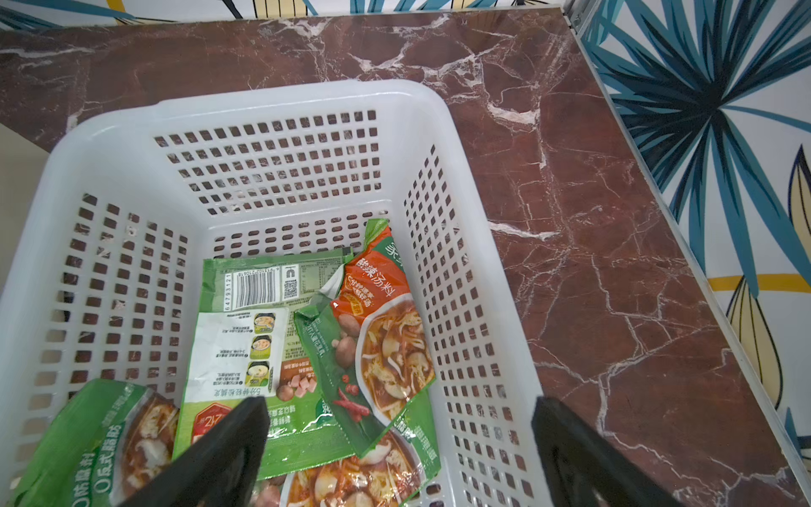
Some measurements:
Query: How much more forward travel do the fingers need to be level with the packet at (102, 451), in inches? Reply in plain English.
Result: The approach depth from the fingertips to the packet at (102, 451) is about 1.3 in.
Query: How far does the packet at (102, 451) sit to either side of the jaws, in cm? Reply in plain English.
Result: Lining my fingers up with the packet at (102, 451) takes a sideways move of 16.8 cm left.
